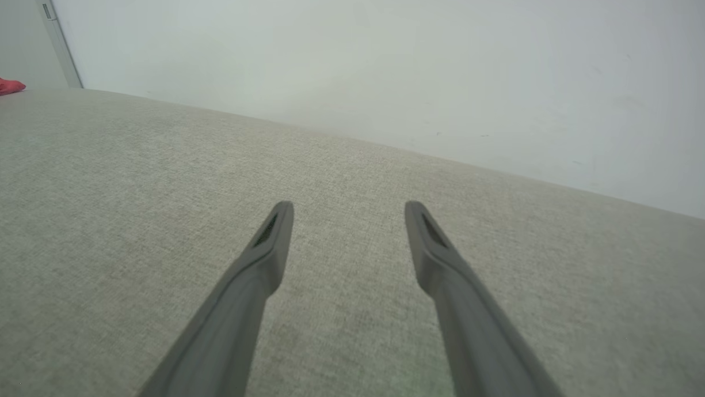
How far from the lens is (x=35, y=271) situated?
4.94 inches

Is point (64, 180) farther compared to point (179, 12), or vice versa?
point (179, 12)

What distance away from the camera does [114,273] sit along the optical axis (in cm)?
13.0

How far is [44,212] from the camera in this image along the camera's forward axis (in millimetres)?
159

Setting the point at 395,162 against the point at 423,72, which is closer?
the point at 395,162

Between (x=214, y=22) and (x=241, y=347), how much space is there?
62.8 centimetres

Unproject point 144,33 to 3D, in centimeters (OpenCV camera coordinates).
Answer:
(-46.0, -36.6, 58.1)

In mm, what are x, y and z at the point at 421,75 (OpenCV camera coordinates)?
(110, -195, 441)

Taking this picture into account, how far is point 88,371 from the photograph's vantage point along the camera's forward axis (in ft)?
0.314

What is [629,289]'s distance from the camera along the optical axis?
0.156 metres

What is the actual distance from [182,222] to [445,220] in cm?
16.7

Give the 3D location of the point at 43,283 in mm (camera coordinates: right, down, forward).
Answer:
(-145, 40, 121)

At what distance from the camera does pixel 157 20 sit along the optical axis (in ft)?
1.819

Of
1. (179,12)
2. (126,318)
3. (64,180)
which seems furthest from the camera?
(179,12)

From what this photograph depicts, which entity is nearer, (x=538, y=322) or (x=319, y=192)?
(x=538, y=322)

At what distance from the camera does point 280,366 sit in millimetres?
105

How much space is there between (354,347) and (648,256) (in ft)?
0.704

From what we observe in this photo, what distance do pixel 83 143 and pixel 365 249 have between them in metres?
0.274

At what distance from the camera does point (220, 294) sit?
0.232ft

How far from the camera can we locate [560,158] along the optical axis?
0.431 m

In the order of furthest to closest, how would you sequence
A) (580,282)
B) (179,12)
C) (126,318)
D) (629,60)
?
(179,12)
(629,60)
(580,282)
(126,318)

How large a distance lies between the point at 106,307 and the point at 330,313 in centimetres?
9.8

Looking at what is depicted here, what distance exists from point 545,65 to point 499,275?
14.58 inches
